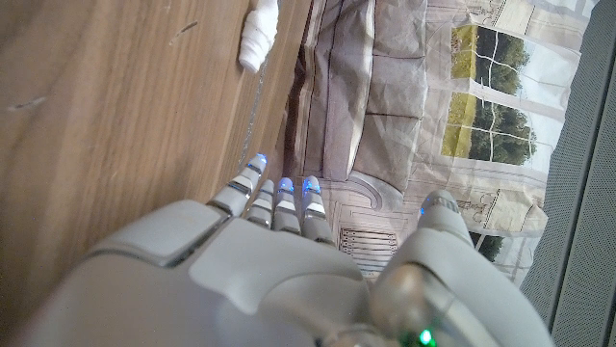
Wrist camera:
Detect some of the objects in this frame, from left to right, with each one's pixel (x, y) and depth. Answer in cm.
white cloth roll: [259, 32]; 24.6 cm
crumpled printed backdrop: [396, 102]; 57.4 cm

